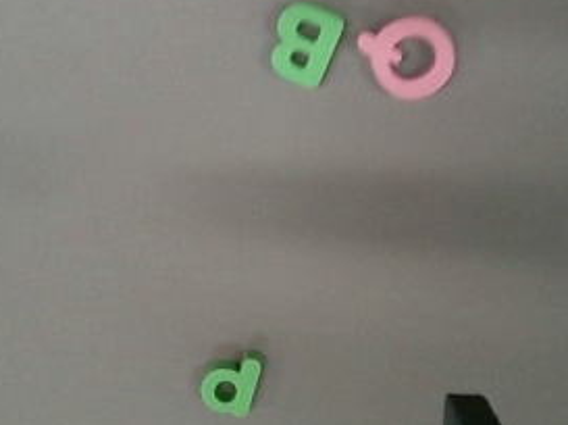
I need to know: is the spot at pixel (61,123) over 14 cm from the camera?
yep
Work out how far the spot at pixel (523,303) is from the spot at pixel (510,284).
Around 1.1 cm.
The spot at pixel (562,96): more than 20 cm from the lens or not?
yep
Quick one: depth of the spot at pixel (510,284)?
35.8 cm or so.
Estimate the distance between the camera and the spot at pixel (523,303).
Its depth is about 36.1 cm.
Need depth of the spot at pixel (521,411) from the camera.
About 38.3 cm from the camera.
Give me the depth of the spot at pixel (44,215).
36.2 cm or so.
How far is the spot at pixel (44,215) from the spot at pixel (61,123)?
About 4.5 cm.
